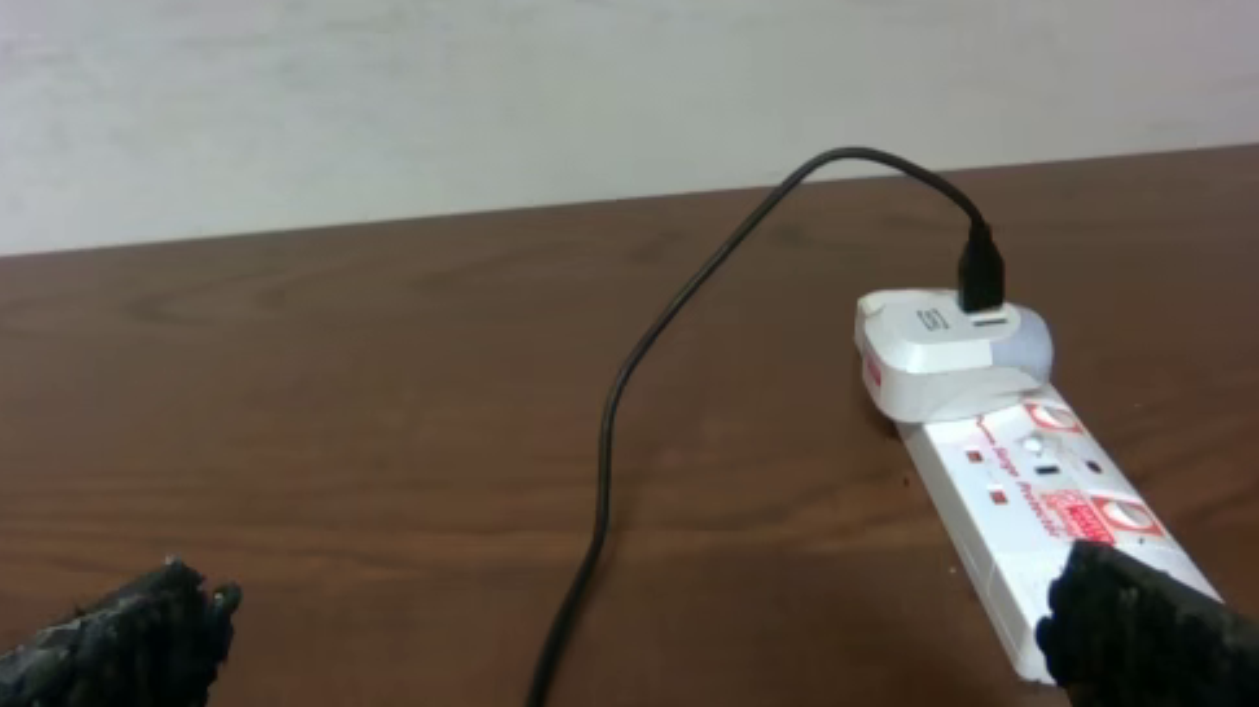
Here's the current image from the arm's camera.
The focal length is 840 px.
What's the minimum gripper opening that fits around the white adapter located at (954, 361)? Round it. 7 cm
